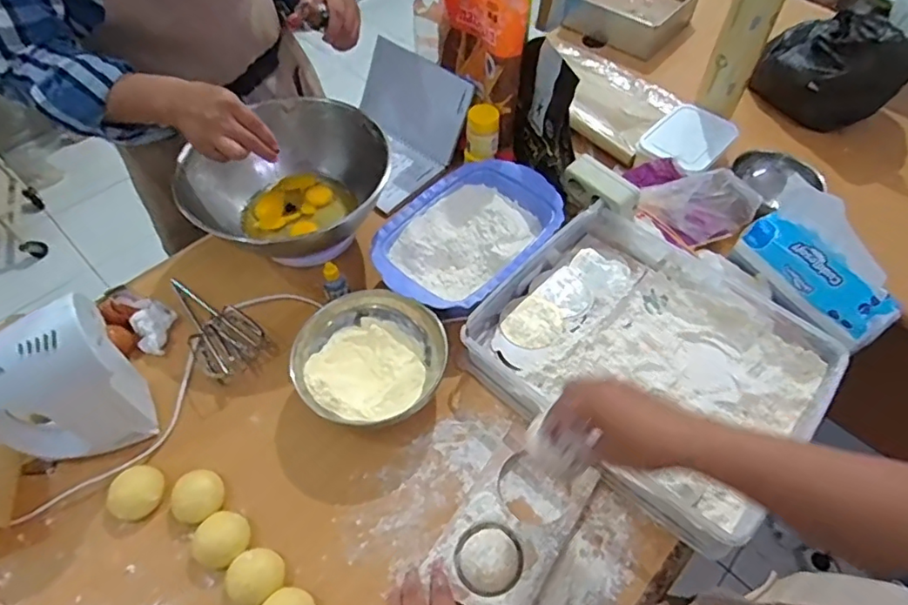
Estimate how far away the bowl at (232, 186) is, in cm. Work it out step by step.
Opposite edges: (173, 178), (387, 178)
Actual size: about 29.0 cm
Size in pixels = 387 - 173 = 214 px
Focal length: about 560 px
Depth = focal length * actual size / size in pixels = 560 * 29.0 / 214 = 75.9 cm
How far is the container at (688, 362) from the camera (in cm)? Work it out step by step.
Opposite edges: (468, 317), (766, 515)
Actual size: about 42.9 cm
Size in pixels = sqrt((766 - 468)^2 + (515 - 317)^2) = 358 px
Depth = focal length * actual size / size in pixels = 560 * 42.9 / 358 = 67.1 cm
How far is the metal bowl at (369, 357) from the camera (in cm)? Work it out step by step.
Opposite edges: (289, 357), (448, 357)
Actual size: about 18.3 cm
Size in pixels = 448 - 289 = 159 px
Depth = focal length * actual size / size in pixels = 560 * 18.3 / 159 = 64.5 cm
